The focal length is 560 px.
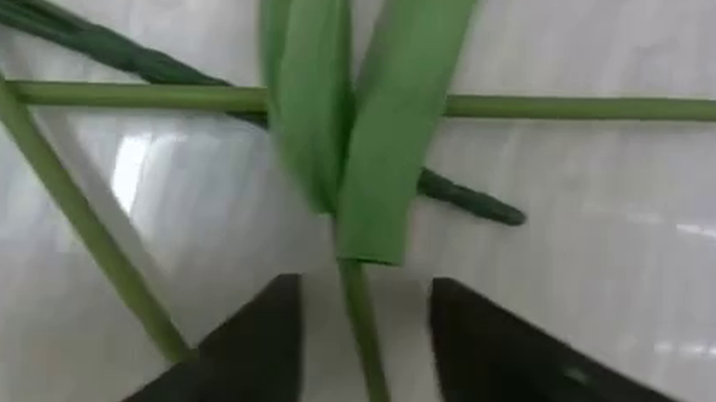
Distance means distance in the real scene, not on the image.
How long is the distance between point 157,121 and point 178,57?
13 mm

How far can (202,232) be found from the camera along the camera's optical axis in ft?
0.34

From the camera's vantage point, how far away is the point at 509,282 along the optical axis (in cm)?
11.2

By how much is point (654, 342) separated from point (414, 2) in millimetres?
83

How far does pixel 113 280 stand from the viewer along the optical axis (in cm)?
9.8

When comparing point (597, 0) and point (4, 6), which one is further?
point (597, 0)

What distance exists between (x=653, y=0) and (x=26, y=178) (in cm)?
12.6

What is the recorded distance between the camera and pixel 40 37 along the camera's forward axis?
9.5 centimetres

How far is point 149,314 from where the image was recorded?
9.9cm

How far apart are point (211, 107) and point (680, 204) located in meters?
0.10

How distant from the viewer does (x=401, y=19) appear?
0.10m

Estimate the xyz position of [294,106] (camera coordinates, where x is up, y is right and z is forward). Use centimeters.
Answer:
(1.6, -1.1, 9.3)

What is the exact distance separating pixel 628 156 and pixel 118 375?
0.11 meters

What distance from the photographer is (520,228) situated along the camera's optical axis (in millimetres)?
112

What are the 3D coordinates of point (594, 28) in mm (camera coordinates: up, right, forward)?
(34, 46, 114)

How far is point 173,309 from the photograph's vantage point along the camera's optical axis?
102mm

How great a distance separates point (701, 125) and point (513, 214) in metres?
0.04

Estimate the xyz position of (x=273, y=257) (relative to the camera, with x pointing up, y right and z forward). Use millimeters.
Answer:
(-11, -16, 105)

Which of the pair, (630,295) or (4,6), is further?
(630,295)

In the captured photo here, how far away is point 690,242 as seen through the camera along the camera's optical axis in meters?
0.12
